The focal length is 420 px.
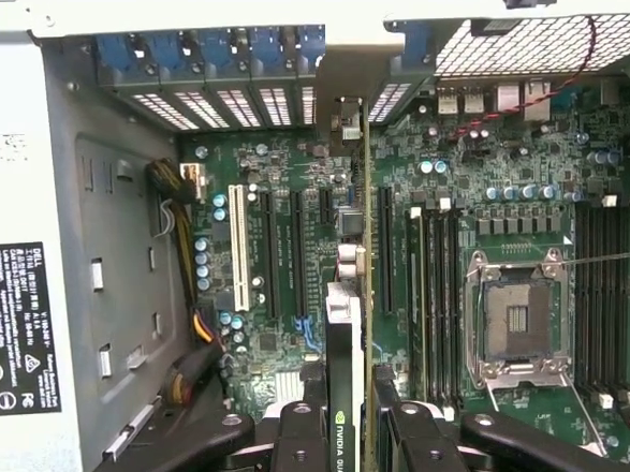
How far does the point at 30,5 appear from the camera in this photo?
0.15m

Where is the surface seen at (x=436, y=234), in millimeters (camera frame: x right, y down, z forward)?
(87, -1, 300)

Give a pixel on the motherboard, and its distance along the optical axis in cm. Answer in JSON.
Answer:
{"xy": [517, 156], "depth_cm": 30.1}

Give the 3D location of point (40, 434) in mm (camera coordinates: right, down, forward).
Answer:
(-105, 76, 160)

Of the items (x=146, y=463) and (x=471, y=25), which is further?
(x=471, y=25)

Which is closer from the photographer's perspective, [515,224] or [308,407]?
[308,407]

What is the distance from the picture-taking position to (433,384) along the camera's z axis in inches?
11.98

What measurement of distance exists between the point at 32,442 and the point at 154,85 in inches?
6.08

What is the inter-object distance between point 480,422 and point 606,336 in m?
0.27

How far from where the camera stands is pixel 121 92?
0.20 m

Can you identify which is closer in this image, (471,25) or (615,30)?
(471,25)

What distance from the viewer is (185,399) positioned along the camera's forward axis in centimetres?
23.6

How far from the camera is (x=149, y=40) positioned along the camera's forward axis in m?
0.17

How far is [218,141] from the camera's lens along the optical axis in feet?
0.98

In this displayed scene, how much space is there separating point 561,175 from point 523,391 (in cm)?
16.2

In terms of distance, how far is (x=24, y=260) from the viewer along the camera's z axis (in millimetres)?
156

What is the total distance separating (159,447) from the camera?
87mm

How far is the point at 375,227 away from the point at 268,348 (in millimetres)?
116

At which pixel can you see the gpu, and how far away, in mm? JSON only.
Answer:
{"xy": [346, 393], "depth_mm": 128}
